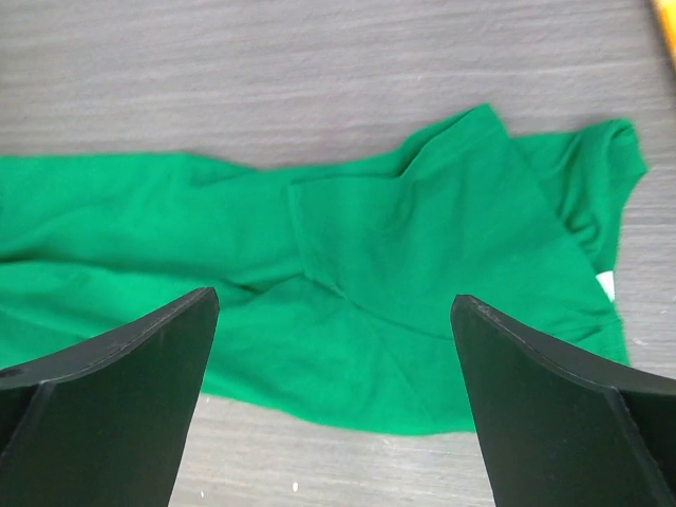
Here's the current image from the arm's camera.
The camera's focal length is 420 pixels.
(1) Report the point-to-point distance between point (404, 314) and point (30, 170). (Unit: cm) Return JSON.
Solution: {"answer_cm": 34.3}
(2) Find the distance between point (77, 468) and the camera. (Unit: cm) Return JSON.
Solution: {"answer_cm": 7.3}
(3) Measure the straight-line distance from point (419, 214) to point (77, 468). (Unit: cm) Return JSON.
Solution: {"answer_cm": 24.7}
(4) Point (603, 60) — depth, in cm? Return JSON.
Solution: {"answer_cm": 27.0}
(5) closest to cam between point (419, 214) and point (30, 170)? Return JSON.
Solution: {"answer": "point (419, 214)"}
(6) Tell me if point (639, 356) is beyond 20 cm from the camera. Return JSON.
Solution: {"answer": true}
(7) How much is the distance from point (603, 60) to point (639, 356), in cm? Return JSON.
Solution: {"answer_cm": 19.6}
(8) Where along the depth axis is point (404, 314), counting from the camera, in cm? Return JSON.
Solution: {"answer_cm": 28.8}
